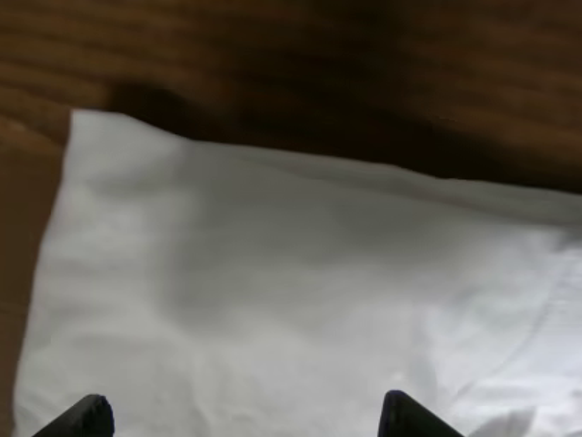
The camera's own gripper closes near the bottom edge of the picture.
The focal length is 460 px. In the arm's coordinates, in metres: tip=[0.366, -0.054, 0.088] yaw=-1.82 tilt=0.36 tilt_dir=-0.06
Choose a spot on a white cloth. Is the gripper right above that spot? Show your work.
White cloth: pixel (270, 283)
Spot straight below the gripper: (245, 336)
Offset right in the picture: about 0.008 m
Offset up in the picture: about 0.018 m
Picture right, in the arm's axes = (cos(yaw), sin(yaw)) = (cos(-1.82), sin(-1.82)) = (-0.247, -0.969)
Picture up, in the arm's axes = (-sin(yaw), cos(yaw)) = (0.969, -0.247)
Move = offset right * picture right + offset up * picture up = 0.008 * (-0.247, -0.969) + 0.018 * (0.969, -0.247) = (0.015, -0.012) m
Target = tip + move = (0.366, -0.054) + (0.015, -0.012) = (0.381, -0.066) m
Distance to move = sqrt(0.015^2 + (-0.012)^2) = 0.019 m
Lined up (within 0.02 m)? 0.019 < 0.02, so yes
